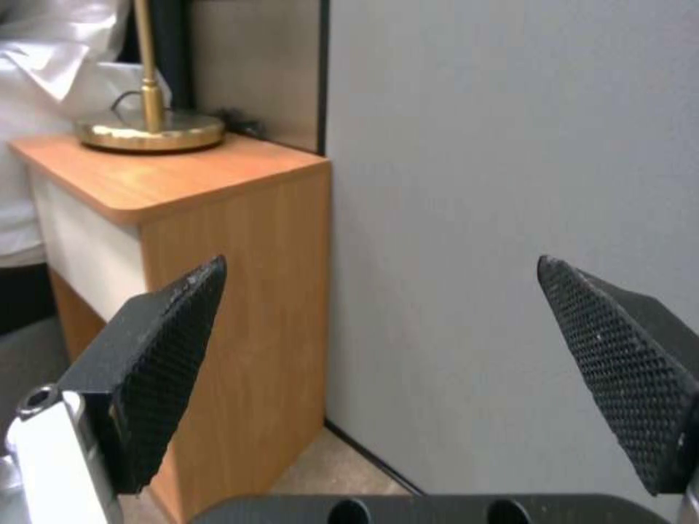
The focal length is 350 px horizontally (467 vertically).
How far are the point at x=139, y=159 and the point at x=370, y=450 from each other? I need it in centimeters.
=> About 61.8 cm
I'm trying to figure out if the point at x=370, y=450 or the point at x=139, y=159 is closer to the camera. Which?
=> The point at x=139, y=159
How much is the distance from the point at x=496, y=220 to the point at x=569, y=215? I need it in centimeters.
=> About 9.2 cm
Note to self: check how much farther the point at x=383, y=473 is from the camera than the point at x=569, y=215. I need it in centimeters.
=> About 28.2 cm
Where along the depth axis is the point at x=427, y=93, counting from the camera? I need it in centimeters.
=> About 52.6 cm
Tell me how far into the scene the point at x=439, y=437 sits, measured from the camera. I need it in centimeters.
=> About 67.4 cm
